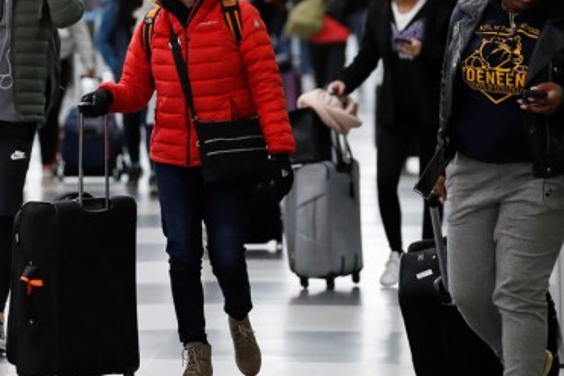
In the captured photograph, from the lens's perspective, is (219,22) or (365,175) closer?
(219,22)

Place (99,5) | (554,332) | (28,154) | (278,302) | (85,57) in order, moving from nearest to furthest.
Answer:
(554,332) → (28,154) → (278,302) → (85,57) → (99,5)

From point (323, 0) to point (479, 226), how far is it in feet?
38.9

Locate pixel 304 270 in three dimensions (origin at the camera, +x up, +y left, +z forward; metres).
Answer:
(-0.41, -0.11, 10.16)

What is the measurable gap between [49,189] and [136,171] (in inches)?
28.1

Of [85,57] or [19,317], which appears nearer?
[19,317]

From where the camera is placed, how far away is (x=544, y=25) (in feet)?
20.4

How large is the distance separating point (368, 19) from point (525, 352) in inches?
151

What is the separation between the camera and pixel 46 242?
23.1 feet

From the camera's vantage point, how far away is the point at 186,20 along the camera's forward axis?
7214 millimetres

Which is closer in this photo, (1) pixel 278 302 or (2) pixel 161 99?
(2) pixel 161 99

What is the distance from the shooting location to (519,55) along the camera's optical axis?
6225mm

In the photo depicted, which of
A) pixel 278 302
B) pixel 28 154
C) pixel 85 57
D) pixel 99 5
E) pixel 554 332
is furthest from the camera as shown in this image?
pixel 99 5

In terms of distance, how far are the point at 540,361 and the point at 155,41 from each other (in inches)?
74.8

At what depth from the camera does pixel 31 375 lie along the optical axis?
7084 millimetres

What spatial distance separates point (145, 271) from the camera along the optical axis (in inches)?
422

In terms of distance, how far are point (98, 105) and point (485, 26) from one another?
4.82 feet

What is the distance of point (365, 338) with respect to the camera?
28.3 ft

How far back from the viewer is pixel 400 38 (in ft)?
31.8

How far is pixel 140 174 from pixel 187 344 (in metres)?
8.05

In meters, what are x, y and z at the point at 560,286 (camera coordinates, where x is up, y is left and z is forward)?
(-0.39, -1.10, 8.09)

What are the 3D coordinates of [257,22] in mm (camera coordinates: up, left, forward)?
(591, 87, 7247)

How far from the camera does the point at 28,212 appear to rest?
7076 mm
